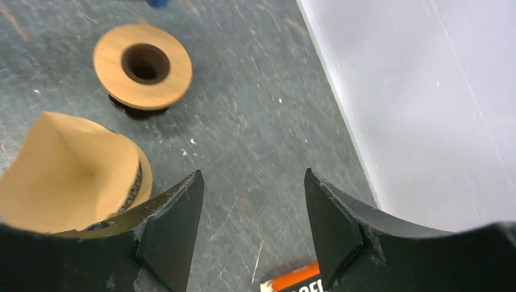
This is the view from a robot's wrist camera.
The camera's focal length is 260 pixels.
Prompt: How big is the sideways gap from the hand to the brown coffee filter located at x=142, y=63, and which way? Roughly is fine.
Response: 15 centimetres to the left

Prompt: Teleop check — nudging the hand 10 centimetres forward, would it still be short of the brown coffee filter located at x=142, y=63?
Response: Yep

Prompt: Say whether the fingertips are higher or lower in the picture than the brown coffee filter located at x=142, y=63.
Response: Lower

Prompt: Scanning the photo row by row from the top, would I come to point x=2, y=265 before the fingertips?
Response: Nope

